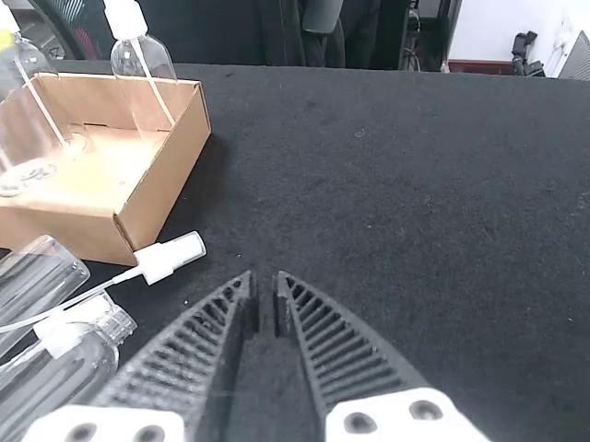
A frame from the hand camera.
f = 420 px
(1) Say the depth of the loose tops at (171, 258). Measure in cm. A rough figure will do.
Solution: 29 cm
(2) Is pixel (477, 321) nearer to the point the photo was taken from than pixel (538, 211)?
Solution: Yes
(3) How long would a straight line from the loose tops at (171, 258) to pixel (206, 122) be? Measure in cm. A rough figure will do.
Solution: 16 cm
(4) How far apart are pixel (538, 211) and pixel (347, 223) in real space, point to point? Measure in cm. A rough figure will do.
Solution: 14 cm
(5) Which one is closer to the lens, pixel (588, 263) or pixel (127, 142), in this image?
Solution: Pixel (588, 263)
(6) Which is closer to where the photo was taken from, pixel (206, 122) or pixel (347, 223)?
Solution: Pixel (347, 223)
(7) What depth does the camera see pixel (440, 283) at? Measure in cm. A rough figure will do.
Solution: 28 cm
